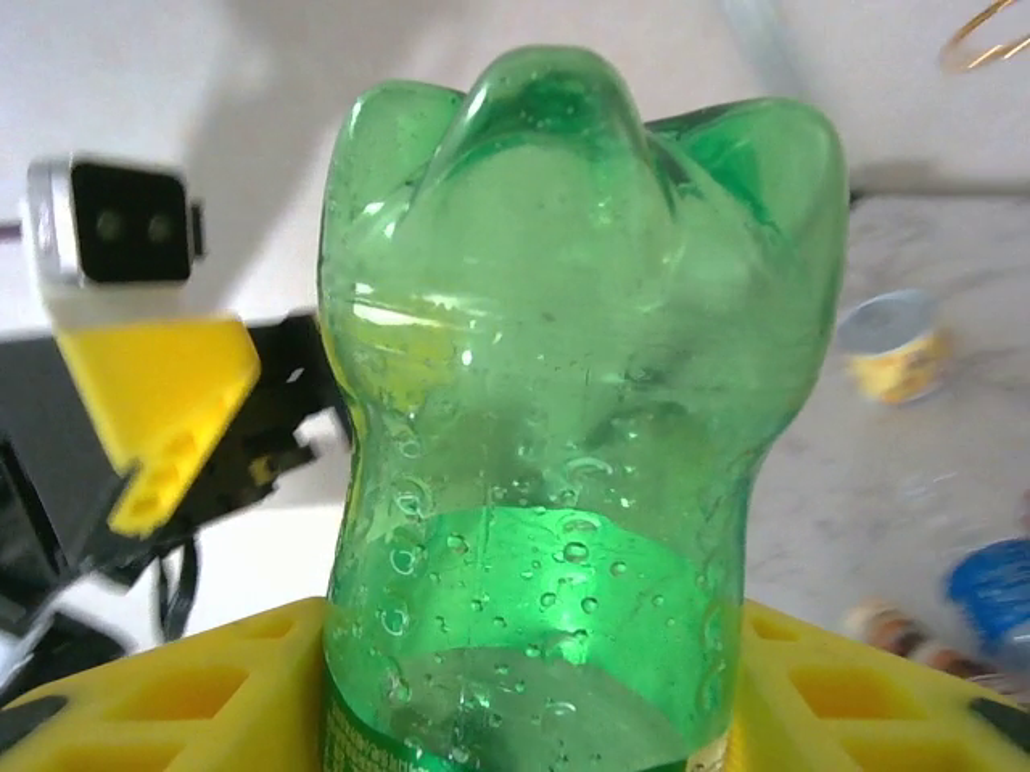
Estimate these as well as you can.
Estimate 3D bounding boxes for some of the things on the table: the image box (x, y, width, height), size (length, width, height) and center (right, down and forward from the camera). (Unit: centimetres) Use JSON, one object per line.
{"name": "yellow tin can", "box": [837, 290, 113, 115], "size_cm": [7.2, 6.9, 6.1], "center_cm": [32.5, -2.7, 53.2]}

